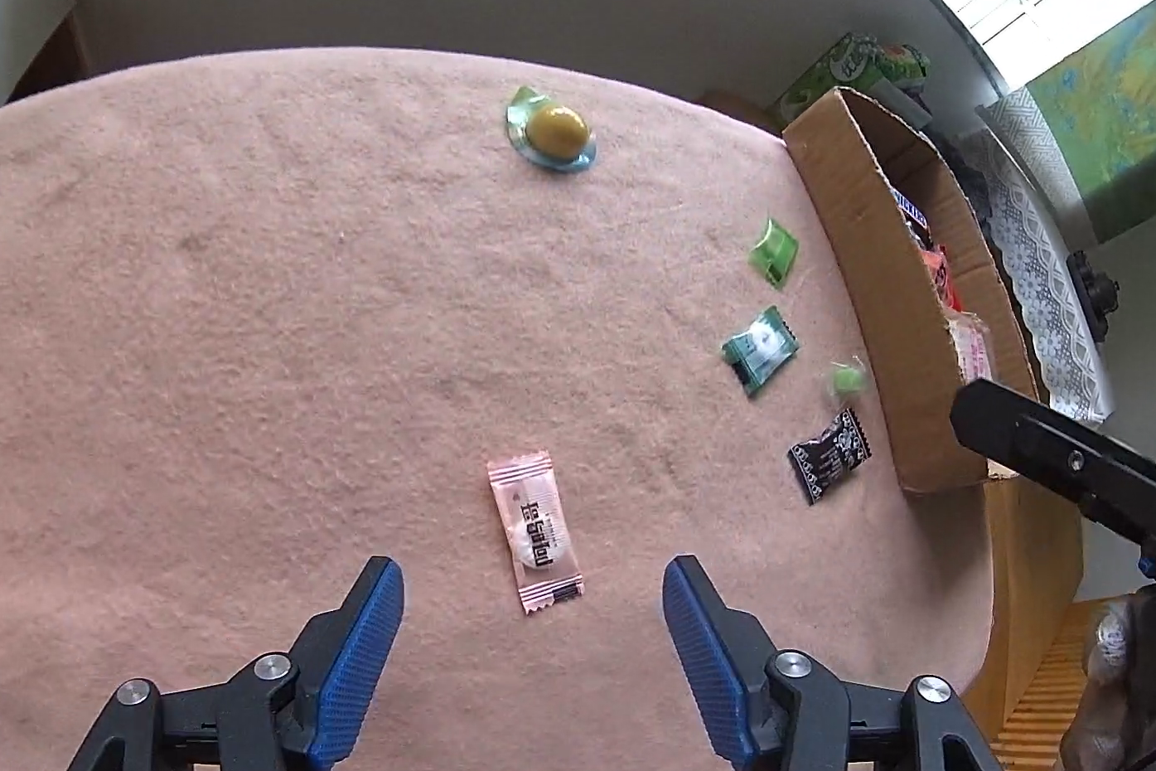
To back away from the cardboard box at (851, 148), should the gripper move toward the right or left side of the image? left
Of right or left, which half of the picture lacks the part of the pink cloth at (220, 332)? right
